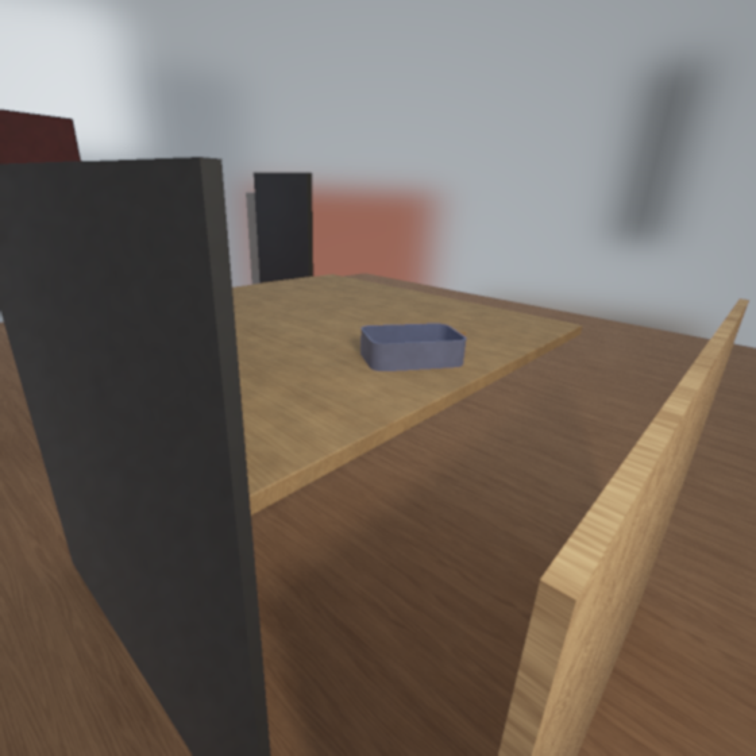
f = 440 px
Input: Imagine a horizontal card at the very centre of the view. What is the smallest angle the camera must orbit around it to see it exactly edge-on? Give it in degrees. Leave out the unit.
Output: 22
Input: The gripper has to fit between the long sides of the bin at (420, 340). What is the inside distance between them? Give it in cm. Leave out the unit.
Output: 12.9
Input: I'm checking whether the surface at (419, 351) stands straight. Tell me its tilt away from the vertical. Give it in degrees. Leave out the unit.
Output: 0
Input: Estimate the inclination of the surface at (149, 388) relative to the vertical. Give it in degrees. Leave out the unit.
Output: 0
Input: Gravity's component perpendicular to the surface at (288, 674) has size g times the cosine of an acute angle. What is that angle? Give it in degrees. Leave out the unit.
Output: 0
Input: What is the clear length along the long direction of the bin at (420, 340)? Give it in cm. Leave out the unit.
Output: 20.5
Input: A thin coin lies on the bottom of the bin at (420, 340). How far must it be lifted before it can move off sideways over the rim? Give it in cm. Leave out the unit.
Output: 5.6
